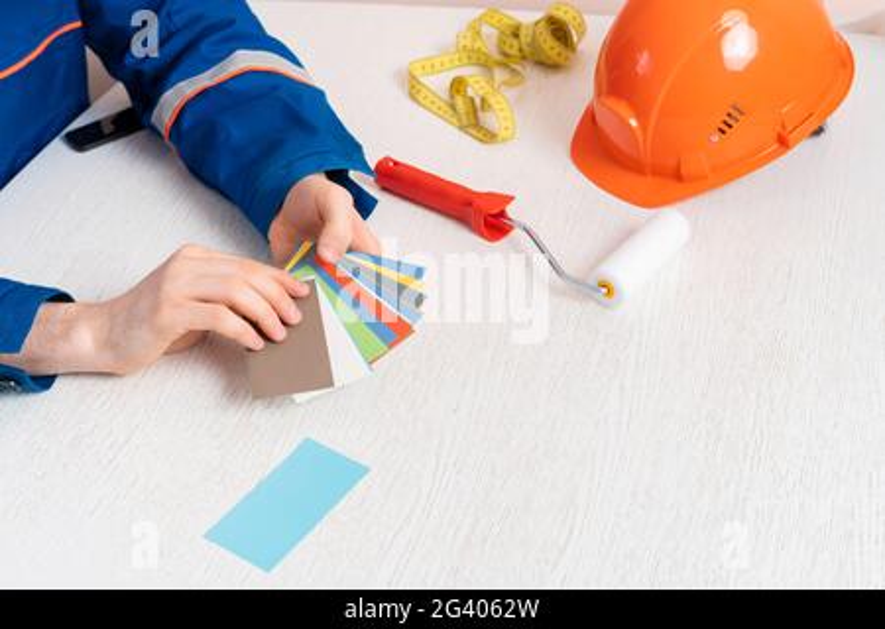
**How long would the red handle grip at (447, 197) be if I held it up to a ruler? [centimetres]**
Approximately 12.5 centimetres.

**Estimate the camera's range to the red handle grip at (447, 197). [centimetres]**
Approximately 124.3 centimetres.

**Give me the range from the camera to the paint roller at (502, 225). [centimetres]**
Approximately 123.5 centimetres.

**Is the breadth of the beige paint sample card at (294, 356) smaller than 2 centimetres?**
No.

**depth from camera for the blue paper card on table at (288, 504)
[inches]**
Approximately 40.4 inches.

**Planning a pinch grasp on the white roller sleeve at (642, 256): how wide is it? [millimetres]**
Approximately 33 millimetres.

